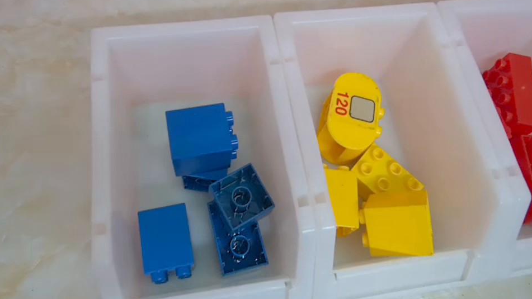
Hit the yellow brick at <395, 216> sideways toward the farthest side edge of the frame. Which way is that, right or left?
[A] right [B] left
B
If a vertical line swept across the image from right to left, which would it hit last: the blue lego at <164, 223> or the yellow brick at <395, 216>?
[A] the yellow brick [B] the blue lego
B
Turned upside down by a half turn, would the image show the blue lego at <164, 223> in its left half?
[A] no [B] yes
A
